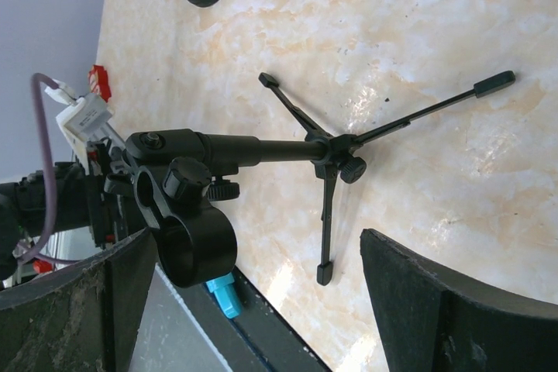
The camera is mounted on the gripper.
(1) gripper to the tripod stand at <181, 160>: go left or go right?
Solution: Left, judging by the image.
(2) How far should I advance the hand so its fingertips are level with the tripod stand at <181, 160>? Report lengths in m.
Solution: Around 0.013 metres forward.
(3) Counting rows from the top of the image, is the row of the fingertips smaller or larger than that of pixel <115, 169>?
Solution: The row number is larger for the fingertips.
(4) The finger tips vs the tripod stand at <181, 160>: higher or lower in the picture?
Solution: The finger tips are lower in the picture.
